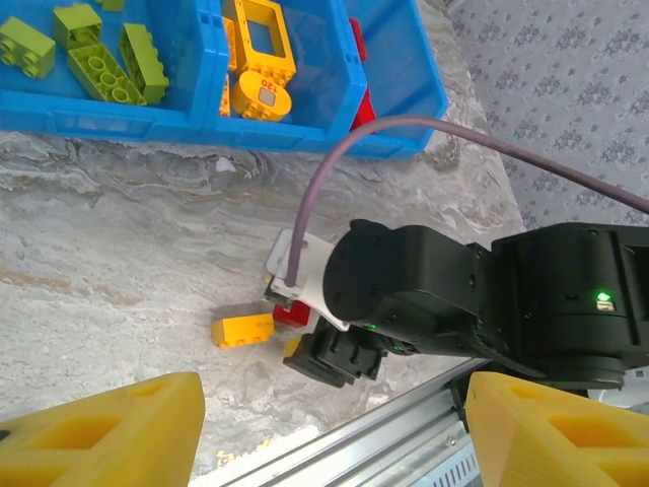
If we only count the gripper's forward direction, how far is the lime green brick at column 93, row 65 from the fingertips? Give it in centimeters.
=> 31.4 cm
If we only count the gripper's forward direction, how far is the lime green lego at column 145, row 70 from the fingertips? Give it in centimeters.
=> 32.0 cm
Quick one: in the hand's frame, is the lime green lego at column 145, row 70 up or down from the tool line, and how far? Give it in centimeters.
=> up: 6.0 cm
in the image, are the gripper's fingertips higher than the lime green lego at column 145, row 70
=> no
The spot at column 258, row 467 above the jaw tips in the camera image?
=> no
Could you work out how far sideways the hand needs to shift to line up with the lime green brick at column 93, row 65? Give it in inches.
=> left: 8.5 in
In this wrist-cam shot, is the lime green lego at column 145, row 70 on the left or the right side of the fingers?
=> left
